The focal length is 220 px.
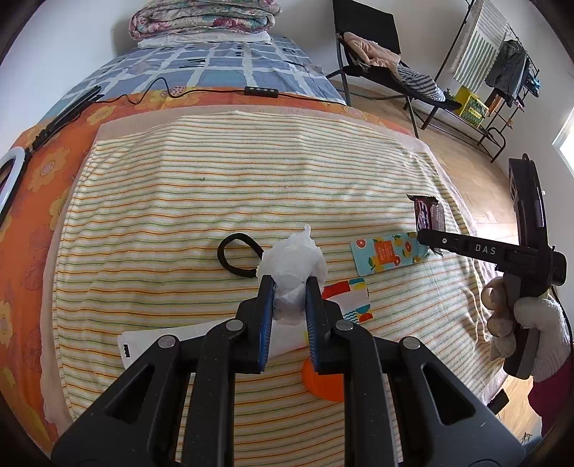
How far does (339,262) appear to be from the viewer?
0.199 metres

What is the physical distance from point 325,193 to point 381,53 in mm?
1224

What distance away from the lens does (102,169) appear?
19.4cm

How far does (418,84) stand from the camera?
0.700m

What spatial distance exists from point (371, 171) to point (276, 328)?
0.238 metres

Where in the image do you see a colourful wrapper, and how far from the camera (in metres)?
(349,296), 0.171 metres

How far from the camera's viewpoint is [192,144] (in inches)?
9.20

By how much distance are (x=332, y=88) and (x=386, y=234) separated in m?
0.511

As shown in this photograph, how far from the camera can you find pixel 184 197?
197 millimetres

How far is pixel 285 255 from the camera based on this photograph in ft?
0.404

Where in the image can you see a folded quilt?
(204,18)

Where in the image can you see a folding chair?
(372,25)

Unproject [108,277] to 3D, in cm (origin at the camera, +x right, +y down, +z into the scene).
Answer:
(-15.4, 4.4, 13.9)

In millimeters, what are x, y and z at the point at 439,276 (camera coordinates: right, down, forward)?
(188, 62, 222)

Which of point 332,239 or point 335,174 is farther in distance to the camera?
point 335,174

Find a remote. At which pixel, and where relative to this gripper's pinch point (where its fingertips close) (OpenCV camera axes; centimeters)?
[259, 91], offset (-5.3, -29.7, 24.0)

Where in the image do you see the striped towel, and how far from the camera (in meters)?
(250, 187), 0.222 meters

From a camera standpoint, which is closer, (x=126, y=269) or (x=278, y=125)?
(x=126, y=269)

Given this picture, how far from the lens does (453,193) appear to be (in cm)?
36.0

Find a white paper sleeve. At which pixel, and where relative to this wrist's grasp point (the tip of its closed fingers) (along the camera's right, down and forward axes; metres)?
(142, 341), offset (-0.109, 0.052, -0.007)

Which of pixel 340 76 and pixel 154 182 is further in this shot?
pixel 340 76

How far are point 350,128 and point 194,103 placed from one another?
0.894 ft

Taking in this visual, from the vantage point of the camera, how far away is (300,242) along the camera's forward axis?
0.437 feet
